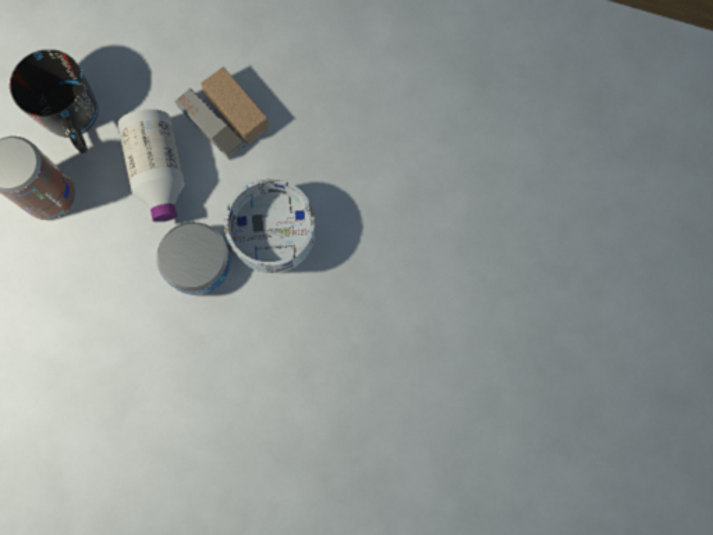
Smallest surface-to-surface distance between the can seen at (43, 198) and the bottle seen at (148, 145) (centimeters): 7.4
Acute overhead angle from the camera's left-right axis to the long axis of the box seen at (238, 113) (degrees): 51
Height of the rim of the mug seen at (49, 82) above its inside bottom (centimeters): 8.2
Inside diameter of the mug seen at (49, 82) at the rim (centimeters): 8.4
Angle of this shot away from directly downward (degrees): 12
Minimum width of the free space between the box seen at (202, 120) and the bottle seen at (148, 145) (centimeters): 2.0
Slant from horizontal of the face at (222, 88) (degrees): 0
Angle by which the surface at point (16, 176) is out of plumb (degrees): 90
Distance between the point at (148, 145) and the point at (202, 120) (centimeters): 8.5
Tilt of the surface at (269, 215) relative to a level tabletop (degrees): 0
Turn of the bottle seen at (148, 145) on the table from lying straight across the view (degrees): 76
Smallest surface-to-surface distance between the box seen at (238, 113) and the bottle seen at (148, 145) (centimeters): 5.6
